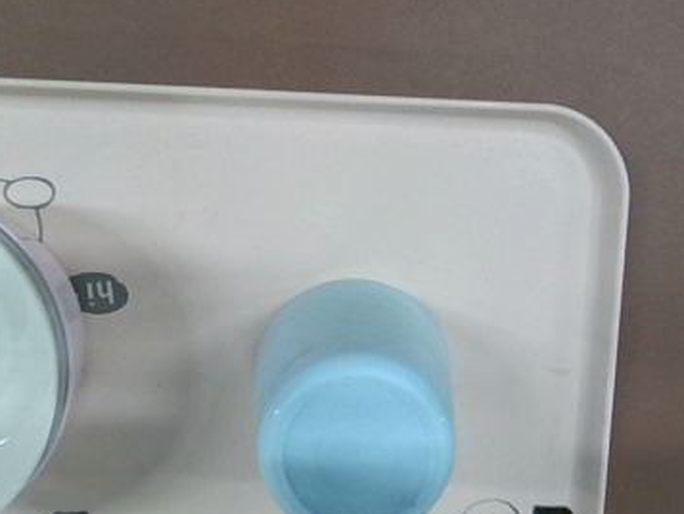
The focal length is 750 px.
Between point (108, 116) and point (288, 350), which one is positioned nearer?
point (288, 350)

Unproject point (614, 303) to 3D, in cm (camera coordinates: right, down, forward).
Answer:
(10.6, 1.8, 28.7)

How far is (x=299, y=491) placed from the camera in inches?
8.23

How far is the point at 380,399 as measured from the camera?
20.5 centimetres

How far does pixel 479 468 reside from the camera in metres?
0.296

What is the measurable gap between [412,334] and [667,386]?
0.410ft

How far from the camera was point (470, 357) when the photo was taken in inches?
11.46

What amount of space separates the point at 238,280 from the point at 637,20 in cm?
18.3

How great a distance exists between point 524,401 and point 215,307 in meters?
0.126

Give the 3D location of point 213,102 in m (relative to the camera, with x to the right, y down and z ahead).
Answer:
(-0.048, -0.058, 0.278)

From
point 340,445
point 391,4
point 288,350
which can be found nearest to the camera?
point 340,445

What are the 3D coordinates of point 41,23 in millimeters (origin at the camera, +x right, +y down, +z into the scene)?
(-111, -86, 275)

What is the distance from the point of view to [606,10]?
0.278 m

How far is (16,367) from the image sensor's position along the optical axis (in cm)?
26.7

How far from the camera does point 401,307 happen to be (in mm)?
267

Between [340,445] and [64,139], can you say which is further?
[64,139]

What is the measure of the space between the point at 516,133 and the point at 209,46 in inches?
4.73

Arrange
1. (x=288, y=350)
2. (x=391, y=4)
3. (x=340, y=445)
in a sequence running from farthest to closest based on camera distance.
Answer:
(x=391, y=4), (x=288, y=350), (x=340, y=445)

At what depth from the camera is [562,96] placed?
0.282 m

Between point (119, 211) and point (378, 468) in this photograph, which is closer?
point (378, 468)

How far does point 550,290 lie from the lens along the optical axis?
288mm

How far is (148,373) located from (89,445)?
0.037 metres

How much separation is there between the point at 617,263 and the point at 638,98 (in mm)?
64
